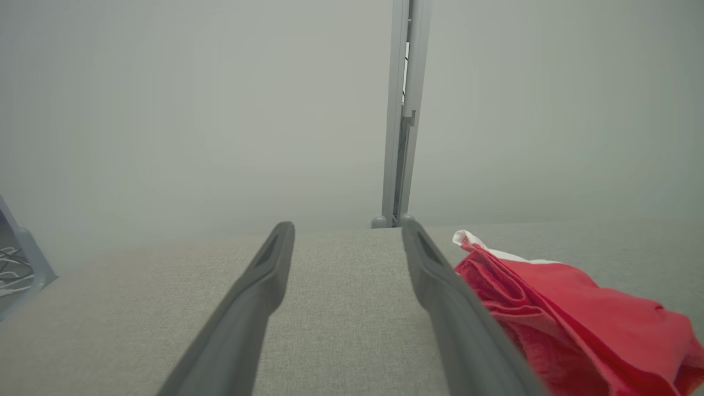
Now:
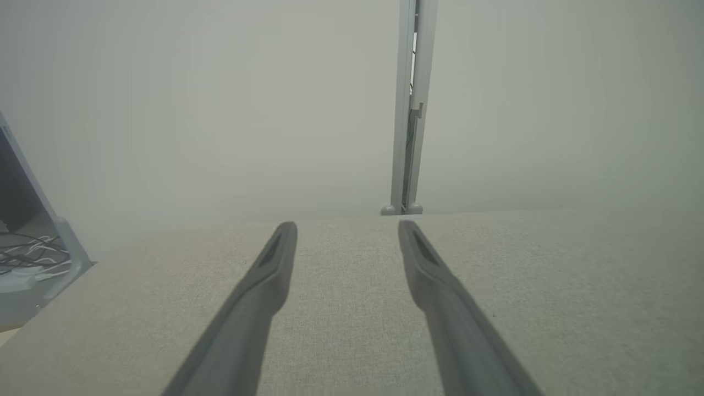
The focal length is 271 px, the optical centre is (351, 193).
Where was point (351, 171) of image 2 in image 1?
[340, 180]
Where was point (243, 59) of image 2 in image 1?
[226, 60]
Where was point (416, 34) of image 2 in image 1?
[408, 41]
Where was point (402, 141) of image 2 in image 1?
[394, 149]
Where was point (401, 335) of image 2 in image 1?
[403, 374]
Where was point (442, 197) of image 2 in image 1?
[434, 207]
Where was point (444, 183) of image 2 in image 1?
[436, 194]
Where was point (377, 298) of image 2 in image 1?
[373, 327]
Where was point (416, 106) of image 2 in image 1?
[408, 114]
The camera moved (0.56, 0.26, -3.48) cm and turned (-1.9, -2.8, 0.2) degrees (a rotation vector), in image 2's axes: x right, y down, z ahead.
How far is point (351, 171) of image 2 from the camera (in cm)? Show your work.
Same point in image 1: (340, 180)
Lens distortion: small
Corrected for the turn = (340, 180) rotated by (1.9, 2.8, -0.2) degrees = (353, 171)
Disparity in x = 353 - 351 = 2 px, too small to triangulate
Estimated depth ~ 67.1 cm
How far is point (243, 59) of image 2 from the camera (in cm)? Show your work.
Same point in image 1: (226, 60)
Lens distortion: small
Corrected for the turn = (226, 60) rotated by (1.9, 2.8, -0.2) degrees = (239, 52)
Disparity in y = 52 - 59 = -7 px, too small to triangulate
Estimated depth ~ 55.0 cm
